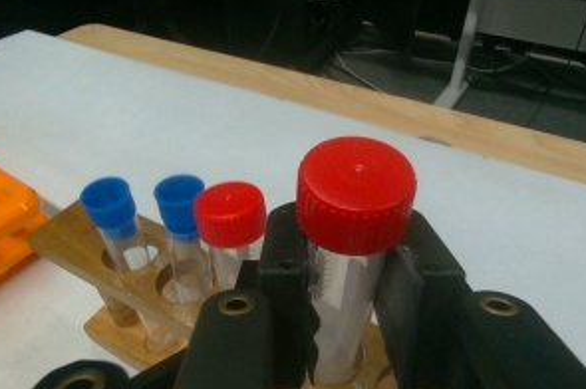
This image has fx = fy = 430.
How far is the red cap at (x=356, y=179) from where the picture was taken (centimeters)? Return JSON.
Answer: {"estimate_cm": 7.6}
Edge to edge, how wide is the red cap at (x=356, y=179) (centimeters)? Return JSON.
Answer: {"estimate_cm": 2.0}
